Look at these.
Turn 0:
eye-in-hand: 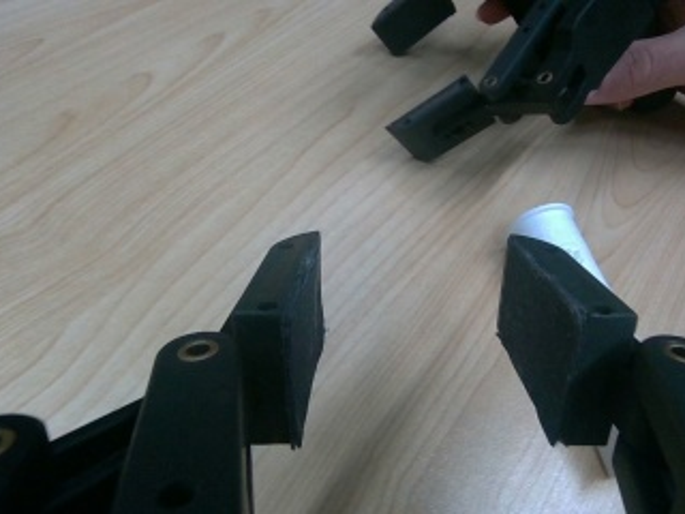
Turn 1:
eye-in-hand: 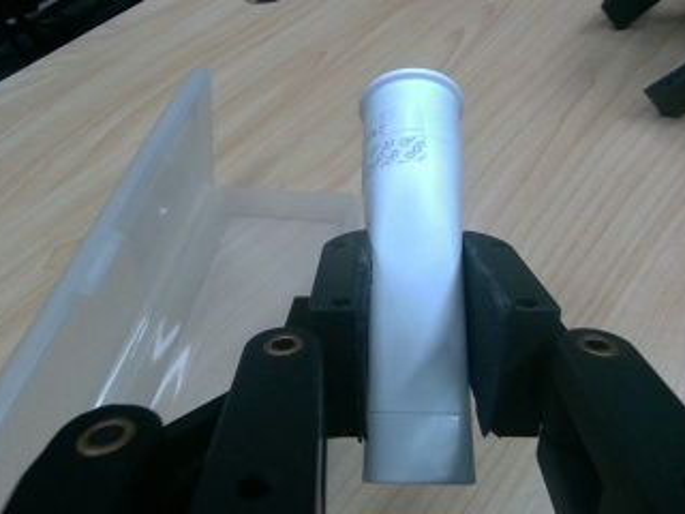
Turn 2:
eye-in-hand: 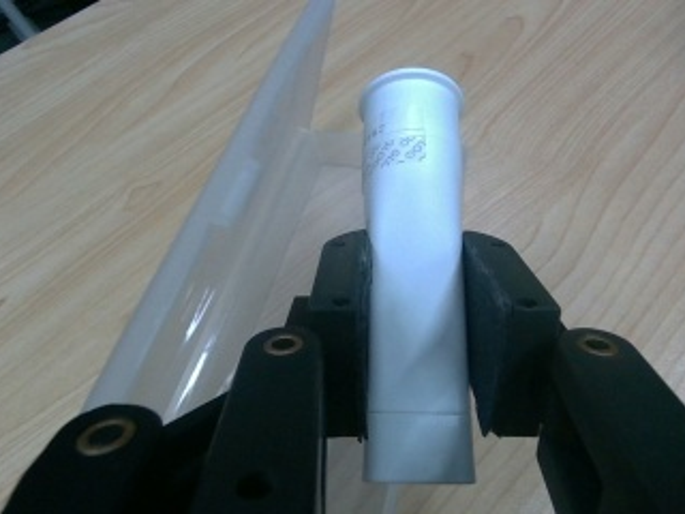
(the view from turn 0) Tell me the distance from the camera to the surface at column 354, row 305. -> 0.167 m
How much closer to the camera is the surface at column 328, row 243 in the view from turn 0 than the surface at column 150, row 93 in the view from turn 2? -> 0.096 m
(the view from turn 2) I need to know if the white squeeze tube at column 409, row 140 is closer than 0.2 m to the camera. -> yes
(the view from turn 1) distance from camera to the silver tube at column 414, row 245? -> 0.097 m
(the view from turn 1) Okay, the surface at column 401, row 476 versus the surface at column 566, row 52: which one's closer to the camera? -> the surface at column 401, row 476
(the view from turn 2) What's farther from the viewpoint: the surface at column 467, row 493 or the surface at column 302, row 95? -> the surface at column 302, row 95
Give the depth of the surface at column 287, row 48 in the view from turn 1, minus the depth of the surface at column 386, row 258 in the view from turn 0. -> 0.144 m
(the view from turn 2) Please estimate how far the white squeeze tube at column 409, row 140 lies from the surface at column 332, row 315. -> 0.051 m
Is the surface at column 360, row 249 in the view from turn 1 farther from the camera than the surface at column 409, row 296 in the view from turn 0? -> no
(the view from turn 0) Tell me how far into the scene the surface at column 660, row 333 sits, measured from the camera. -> 0.164 m
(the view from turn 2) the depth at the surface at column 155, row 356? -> 0.098 m
